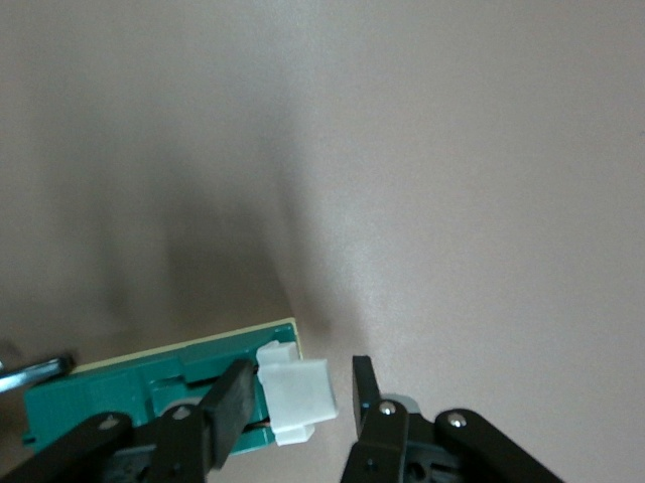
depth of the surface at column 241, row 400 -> around 14.6cm
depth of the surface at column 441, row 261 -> around 21.5cm
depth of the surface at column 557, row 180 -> around 22.2cm
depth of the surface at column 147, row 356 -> around 18.3cm
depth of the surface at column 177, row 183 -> around 20.3cm
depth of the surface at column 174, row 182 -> around 20.3cm
